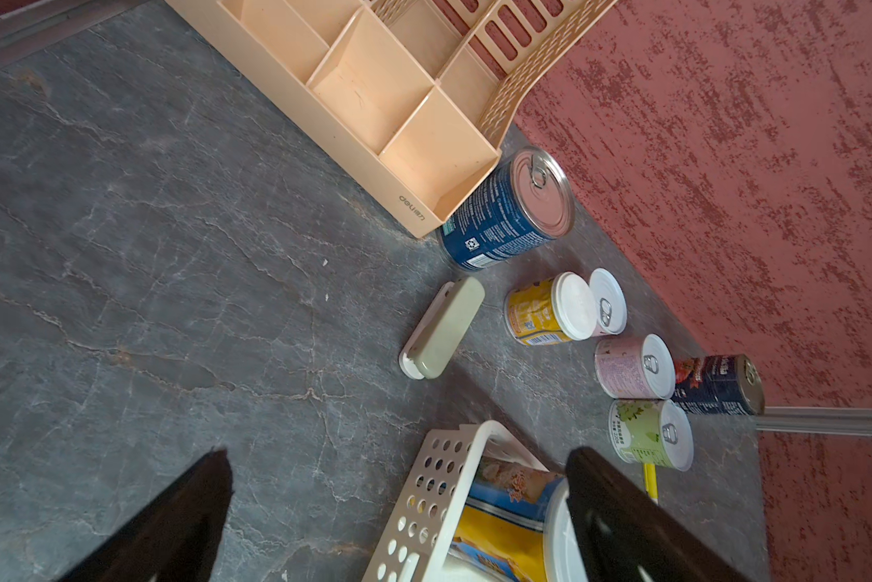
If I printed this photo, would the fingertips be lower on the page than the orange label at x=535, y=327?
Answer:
yes
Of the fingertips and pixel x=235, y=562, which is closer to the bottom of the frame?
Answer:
pixel x=235, y=562
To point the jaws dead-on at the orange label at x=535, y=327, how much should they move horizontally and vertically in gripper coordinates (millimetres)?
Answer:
right 148, down 137
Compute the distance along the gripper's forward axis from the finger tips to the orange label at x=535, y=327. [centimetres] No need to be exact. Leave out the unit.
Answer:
25
